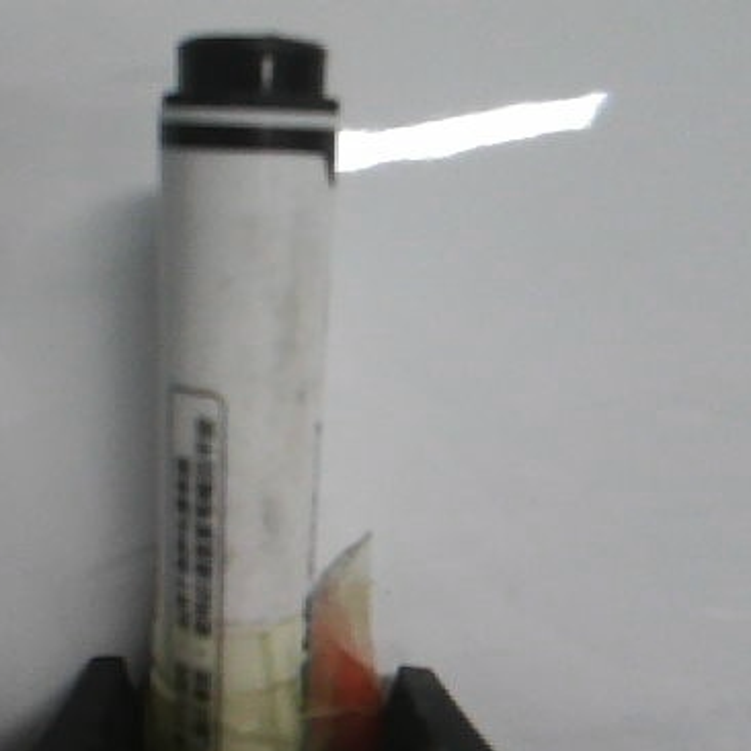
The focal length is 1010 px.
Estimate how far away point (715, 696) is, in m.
0.127
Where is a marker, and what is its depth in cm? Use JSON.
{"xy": [247, 113], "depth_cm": 7.9}
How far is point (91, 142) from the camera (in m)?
0.101
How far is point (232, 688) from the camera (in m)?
0.095
